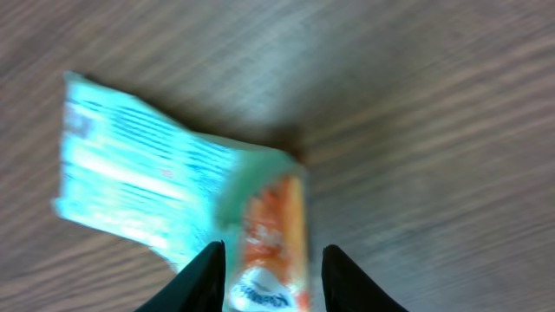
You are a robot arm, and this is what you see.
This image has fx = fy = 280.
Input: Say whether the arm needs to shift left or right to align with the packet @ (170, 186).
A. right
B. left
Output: B.
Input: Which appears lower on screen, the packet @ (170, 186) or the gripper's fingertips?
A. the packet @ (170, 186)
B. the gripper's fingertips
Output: B.
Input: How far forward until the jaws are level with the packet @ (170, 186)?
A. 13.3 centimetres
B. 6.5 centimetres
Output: B.
